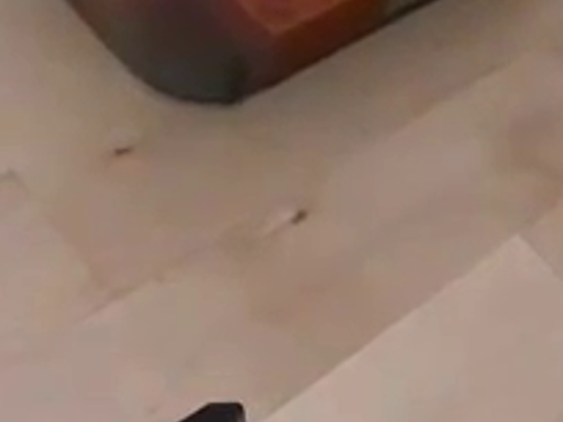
Quick one: the point at [445, 26] or the point at [247, 395], which is farther out from the camera? Return JSON.
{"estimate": "point at [445, 26]"}
Give me the depth of the point at [354, 147]. Answer in inches. Return JSON.
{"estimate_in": 10.6}
Tell me how far into the scene the point at [293, 26] sits, measured from the camera. Answer in inches. Return JSON.
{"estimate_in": 10.2}
Measure the straight-line distance from the point at [114, 202] to the point at [40, 108]. Answer in inches. Return JSON.
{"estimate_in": 1.5}
